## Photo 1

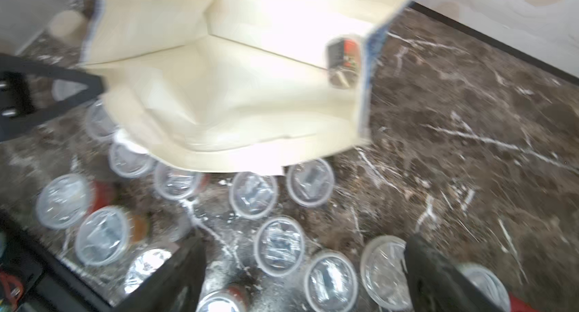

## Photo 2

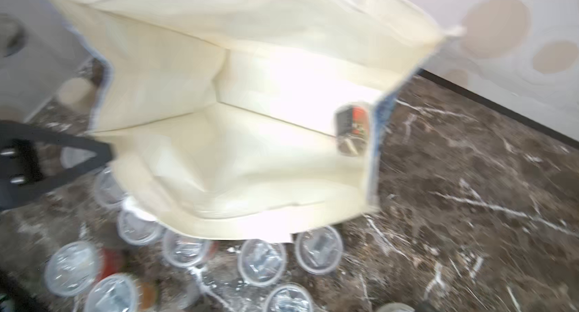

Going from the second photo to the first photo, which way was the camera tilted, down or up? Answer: down
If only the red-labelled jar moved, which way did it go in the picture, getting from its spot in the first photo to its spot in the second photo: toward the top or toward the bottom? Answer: toward the bottom
